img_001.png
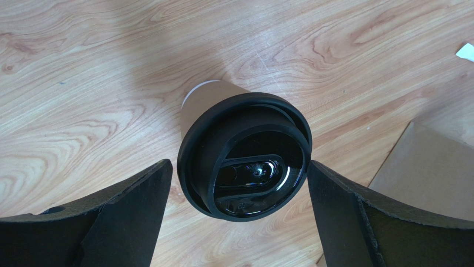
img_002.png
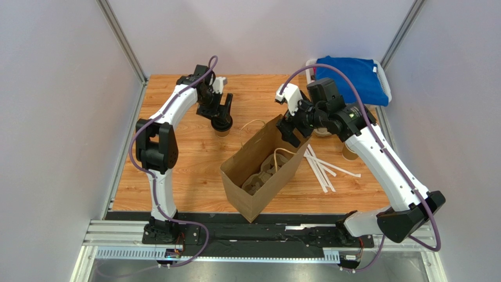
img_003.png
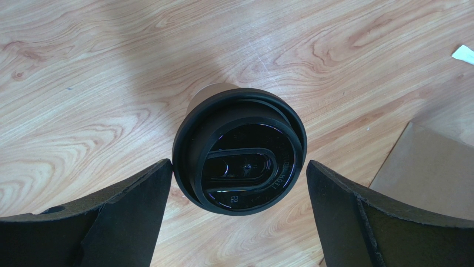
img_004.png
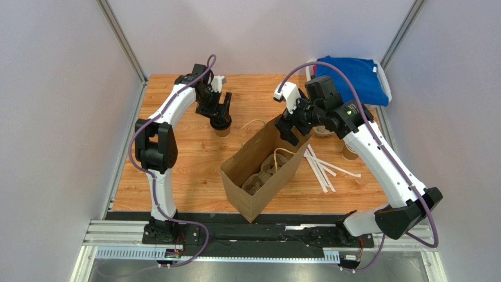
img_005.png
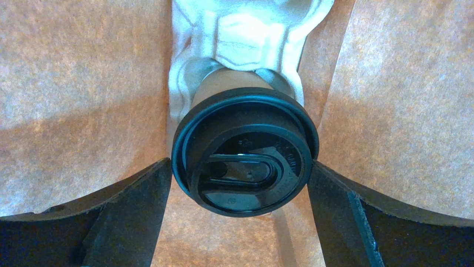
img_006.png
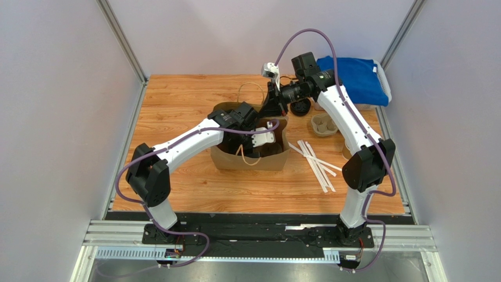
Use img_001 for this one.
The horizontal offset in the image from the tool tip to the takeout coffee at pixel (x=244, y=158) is 0.3 cm to the right.
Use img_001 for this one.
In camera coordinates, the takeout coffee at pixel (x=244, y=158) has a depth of 12.3 cm.
